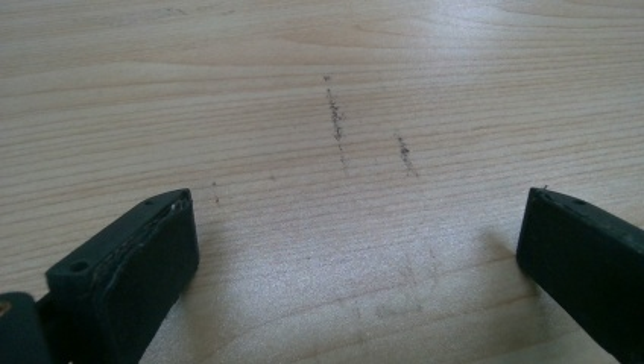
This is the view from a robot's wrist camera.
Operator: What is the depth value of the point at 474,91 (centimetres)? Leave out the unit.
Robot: 12.4
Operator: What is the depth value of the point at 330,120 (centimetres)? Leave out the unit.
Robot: 12.0
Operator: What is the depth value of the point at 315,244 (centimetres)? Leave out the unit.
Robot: 9.9
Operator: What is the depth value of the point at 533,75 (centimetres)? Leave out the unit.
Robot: 12.8
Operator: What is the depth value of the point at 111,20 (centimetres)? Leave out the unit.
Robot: 14.5
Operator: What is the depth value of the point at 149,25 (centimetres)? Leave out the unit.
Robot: 14.4
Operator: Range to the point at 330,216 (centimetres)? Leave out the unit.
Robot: 10.3
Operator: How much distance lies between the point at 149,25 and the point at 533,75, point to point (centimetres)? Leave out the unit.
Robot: 16.2
